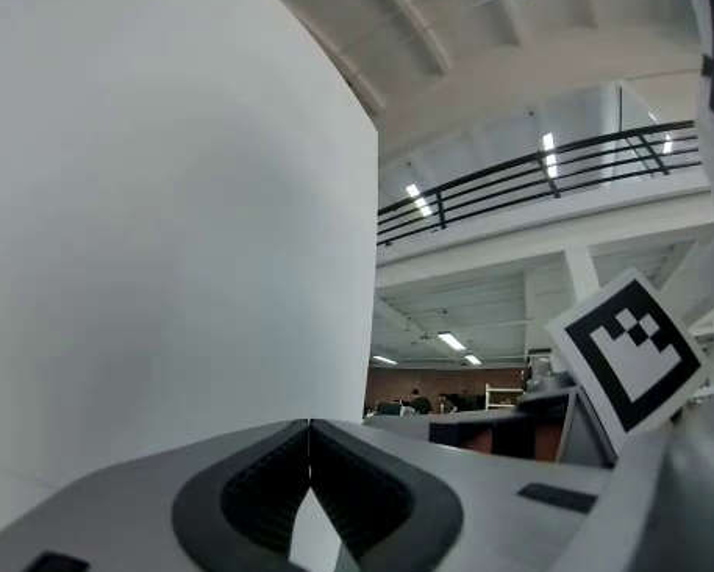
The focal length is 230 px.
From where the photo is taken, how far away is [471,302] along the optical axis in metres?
3.559

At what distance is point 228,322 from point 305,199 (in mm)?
258

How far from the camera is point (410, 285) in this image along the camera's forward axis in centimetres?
269.3

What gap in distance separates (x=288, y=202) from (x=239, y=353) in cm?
24.9

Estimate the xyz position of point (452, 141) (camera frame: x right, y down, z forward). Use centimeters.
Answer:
(233.0, -339.6, 514.5)

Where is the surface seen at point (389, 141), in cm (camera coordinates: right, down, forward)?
(68.2, -269.4, 414.6)

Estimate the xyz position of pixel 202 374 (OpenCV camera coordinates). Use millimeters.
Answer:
(-164, 95, 206)

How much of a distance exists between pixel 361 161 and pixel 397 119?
463.6cm

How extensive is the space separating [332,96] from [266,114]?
337 mm

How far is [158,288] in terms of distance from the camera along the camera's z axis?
18.5 cm

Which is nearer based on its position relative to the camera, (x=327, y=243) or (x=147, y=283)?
(x=147, y=283)

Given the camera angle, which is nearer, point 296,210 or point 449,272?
point 296,210

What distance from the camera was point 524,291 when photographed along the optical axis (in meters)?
3.093

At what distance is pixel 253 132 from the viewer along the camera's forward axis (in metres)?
0.328

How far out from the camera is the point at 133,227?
0.171 metres

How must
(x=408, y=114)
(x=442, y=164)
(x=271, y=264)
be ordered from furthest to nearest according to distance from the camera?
1. (x=442, y=164)
2. (x=408, y=114)
3. (x=271, y=264)

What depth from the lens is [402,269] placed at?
2745 mm

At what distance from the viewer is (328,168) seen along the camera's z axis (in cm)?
48.4

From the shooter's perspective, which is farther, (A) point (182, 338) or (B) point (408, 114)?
(B) point (408, 114)

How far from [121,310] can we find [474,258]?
2.595 meters

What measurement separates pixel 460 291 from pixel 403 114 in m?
3.470

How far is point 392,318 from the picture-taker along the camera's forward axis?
159.76 inches

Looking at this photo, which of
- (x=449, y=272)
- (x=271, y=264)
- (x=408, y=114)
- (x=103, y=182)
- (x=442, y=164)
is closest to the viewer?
(x=103, y=182)
